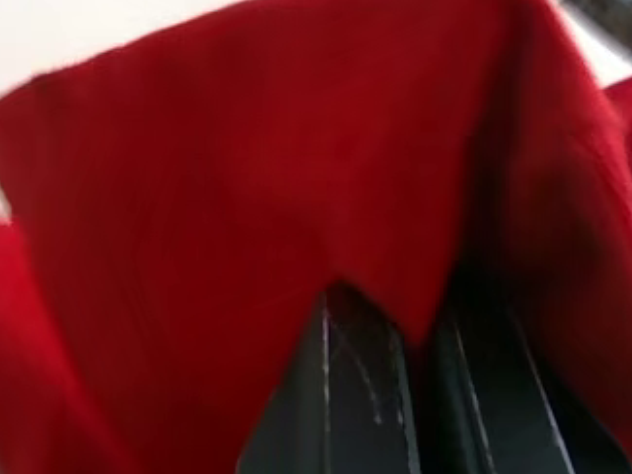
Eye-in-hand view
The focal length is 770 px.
1. What's the camera depth reading for the surface at (356, 356)? Roughly is fine.
7 centimeters
2. the depth at the surface at (631, 313)? Roughly is fine.
7 centimeters
3. Quick one: depth of the surface at (426, 212)? Roughly is fine.
7 centimeters
4. How much distance separates the camera from the surface at (516, 173)? Roughly is fine.
7 centimeters
5. How far would I have to move to get from the surface at (426, 212) to the surface at (393, 129) in a straight line? Roughly is fine.
1 centimeter
6. From the camera, how far is the surface at (588, 304)? Roughly is fine.
7 centimeters
7. What depth would a depth sensor at the camera report for the surface at (393, 129)? Roughly is fine.
8 centimeters
8. What is the Euclidean distance between the surface at (356, 356) and the surface at (588, 304)? Roughly is fine.
2 centimeters
